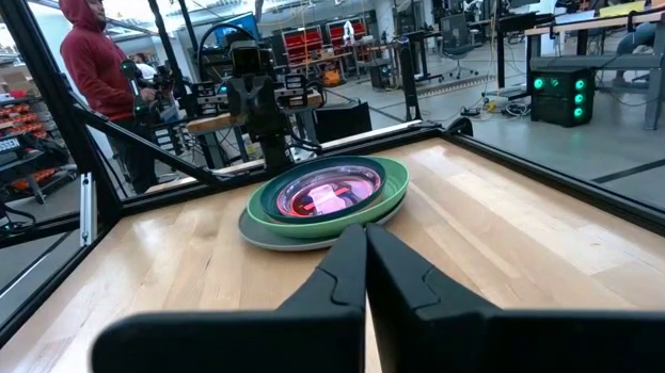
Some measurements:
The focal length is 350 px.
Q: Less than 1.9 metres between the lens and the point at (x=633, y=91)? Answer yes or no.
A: no
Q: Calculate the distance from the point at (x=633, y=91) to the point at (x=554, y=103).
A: around 0.60 metres
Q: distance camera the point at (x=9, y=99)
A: around 3.53 metres
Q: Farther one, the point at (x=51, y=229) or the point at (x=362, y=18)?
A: the point at (x=362, y=18)
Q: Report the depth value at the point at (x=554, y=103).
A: around 3.11 metres
